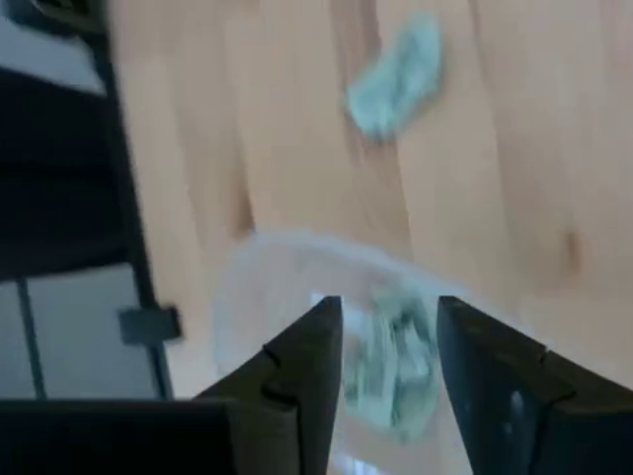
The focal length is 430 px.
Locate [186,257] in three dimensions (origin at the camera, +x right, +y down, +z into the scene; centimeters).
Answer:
(-8.4, 1.3, 28.3)

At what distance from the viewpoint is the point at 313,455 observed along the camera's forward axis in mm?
70

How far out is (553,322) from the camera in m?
0.19

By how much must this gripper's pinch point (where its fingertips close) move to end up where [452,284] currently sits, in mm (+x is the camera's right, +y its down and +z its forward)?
(49, 4, 99)

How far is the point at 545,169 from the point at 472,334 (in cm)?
13.4

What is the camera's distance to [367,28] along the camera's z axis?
213mm

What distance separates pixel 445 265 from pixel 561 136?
0.08m

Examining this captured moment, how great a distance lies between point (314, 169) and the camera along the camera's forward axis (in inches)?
9.23

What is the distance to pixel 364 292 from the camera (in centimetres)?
22.7

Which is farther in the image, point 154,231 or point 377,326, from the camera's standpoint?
point 154,231

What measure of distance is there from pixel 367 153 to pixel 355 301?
0.258ft

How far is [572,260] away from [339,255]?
0.372 feet

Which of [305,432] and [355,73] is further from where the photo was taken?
[355,73]

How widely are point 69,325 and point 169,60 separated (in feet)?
5.20

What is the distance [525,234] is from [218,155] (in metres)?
0.18

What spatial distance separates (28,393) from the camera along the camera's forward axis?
173.3 centimetres

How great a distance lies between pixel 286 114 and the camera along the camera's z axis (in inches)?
9.39

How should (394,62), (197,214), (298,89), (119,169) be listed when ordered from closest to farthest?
(394,62) → (298,89) → (197,214) → (119,169)

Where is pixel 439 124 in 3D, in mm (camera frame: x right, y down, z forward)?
(59, -54, 202)

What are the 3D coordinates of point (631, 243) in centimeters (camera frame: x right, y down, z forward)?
(13.3, 0.2, 17.0)

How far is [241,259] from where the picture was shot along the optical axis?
0.26 m

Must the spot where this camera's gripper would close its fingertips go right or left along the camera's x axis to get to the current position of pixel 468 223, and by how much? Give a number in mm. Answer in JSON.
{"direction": "right", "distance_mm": 55}

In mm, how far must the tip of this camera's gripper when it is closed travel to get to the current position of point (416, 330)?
111

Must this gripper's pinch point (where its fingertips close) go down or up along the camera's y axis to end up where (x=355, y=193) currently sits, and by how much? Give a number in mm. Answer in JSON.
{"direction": "up", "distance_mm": 42}

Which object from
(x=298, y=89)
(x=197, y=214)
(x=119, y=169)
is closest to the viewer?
(x=298, y=89)

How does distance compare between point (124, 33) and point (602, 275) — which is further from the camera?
point (124, 33)

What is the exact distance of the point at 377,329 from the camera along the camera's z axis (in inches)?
8.69
